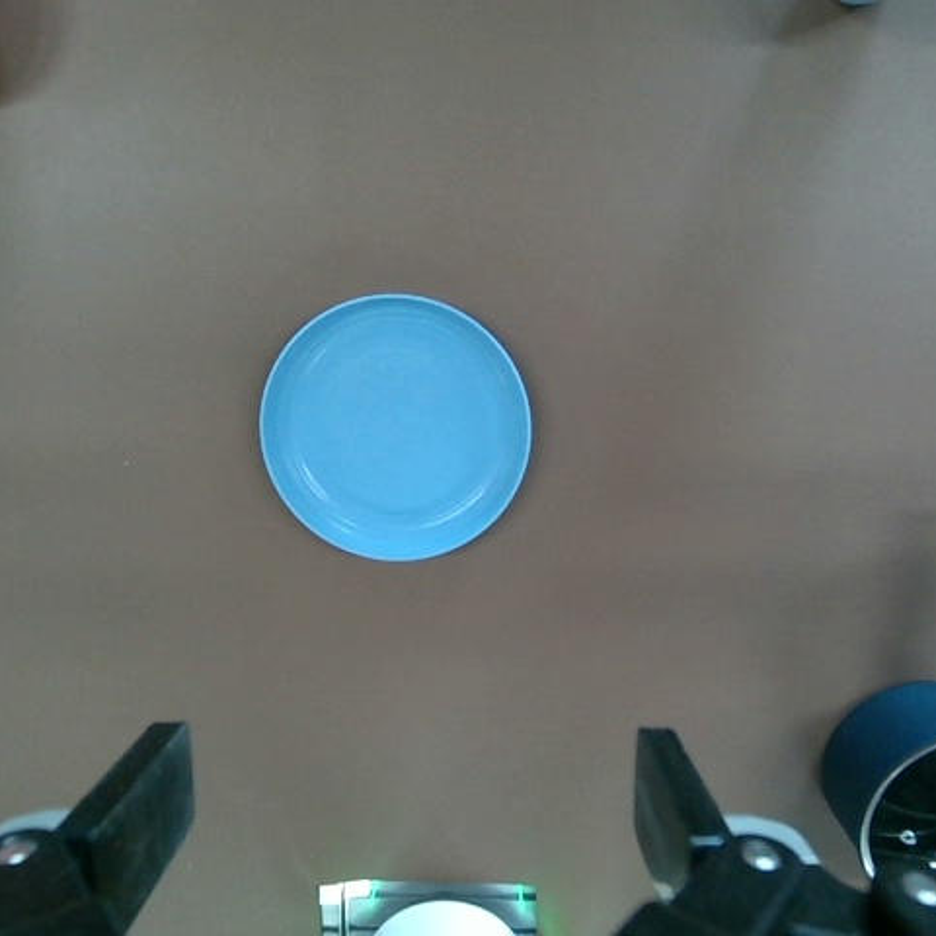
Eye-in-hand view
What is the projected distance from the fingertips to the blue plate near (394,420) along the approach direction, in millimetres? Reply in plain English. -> The axial distance from the jaws to the blue plate near (394,420) is 419 mm.
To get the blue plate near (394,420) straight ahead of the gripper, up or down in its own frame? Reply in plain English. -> In the end effector's frame, the vertical direction toward the blue plate near (394,420) is up.
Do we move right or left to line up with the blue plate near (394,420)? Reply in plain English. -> Horizontally, the blue plate near (394,420) is offset from the gripper to the left.
